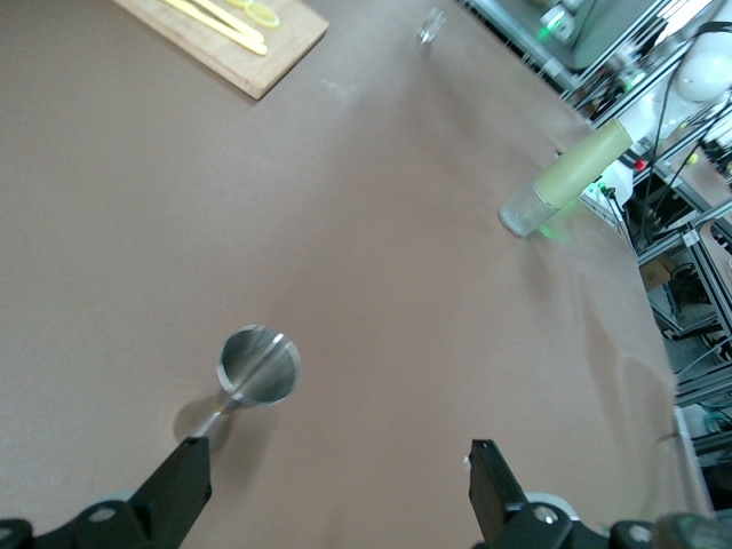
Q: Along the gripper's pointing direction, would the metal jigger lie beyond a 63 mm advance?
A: yes
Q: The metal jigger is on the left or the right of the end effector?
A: left
